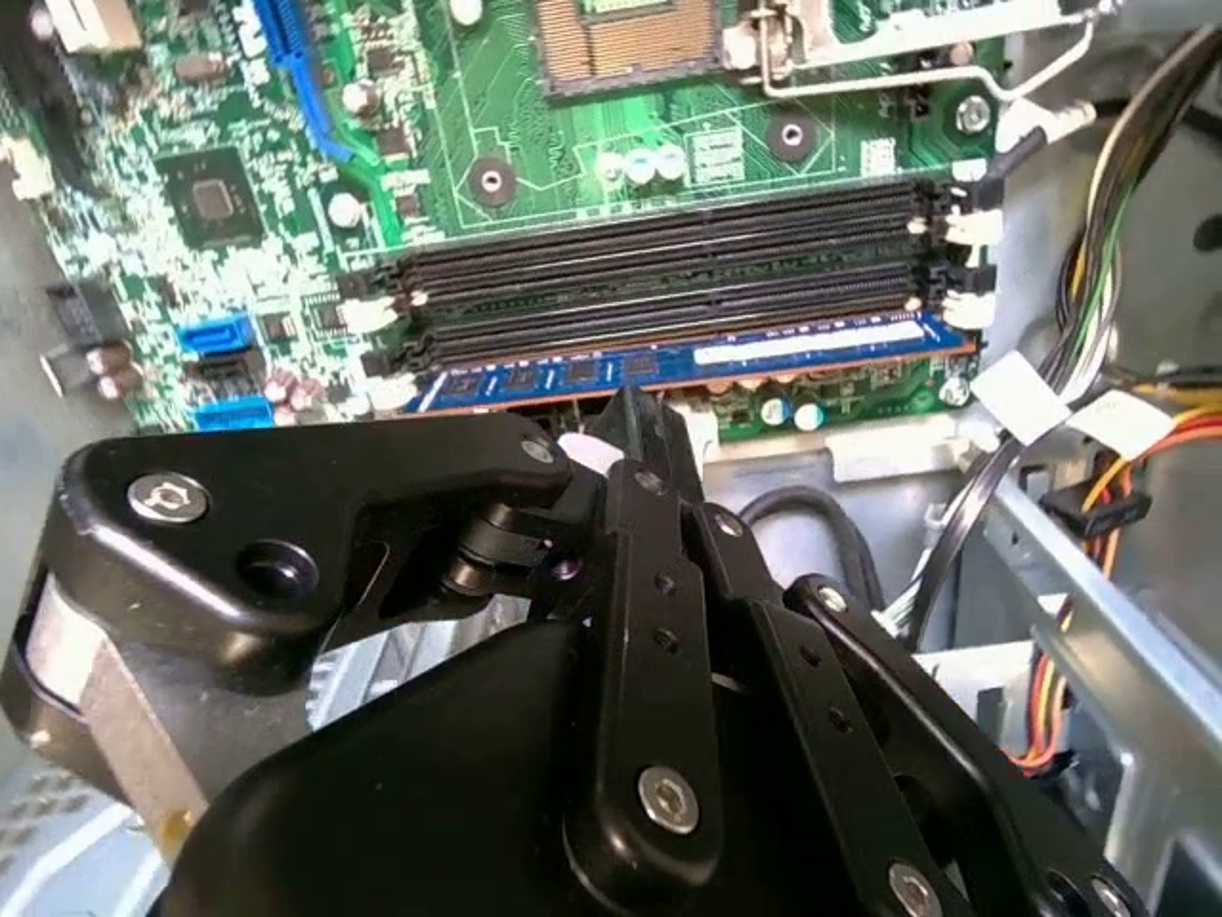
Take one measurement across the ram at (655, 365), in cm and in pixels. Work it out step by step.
Physical size ~ 13.3 cm
Endpoints: (428, 385), (972, 338)
Size in the image = sqrt((972 - 428)**2 + (385 - 338)**2) = 546 px
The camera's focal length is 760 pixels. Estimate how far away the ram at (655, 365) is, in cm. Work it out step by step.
Depth = focal length * physical size / size in the image = 760 * 13.3 / 546 = 18.5 cm
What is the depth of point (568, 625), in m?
0.089
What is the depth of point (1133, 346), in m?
0.220
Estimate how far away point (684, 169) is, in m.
0.189
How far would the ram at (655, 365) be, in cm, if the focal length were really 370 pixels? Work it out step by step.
Depth = focal length * physical size / size in the image = 370 * 13.3 / 546 = 9.0 cm
